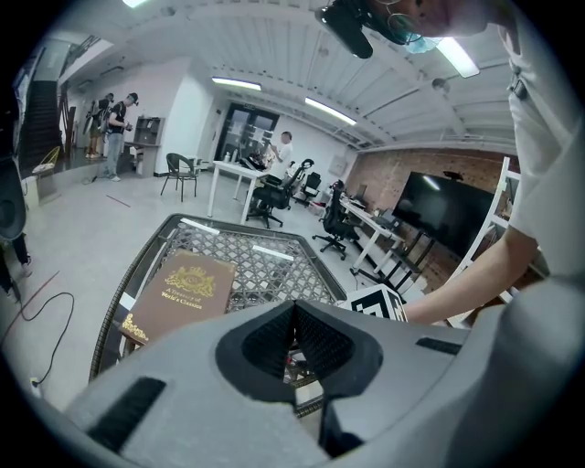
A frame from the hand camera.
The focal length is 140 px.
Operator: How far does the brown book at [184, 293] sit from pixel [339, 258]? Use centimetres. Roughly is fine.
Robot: 227 cm
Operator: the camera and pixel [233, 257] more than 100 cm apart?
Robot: no
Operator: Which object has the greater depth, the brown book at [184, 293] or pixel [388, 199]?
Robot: pixel [388, 199]
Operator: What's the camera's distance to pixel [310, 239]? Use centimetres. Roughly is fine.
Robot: 240 cm
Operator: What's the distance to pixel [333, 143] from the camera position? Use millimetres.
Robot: 4195 mm
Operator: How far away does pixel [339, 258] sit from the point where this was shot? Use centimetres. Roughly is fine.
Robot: 222 cm
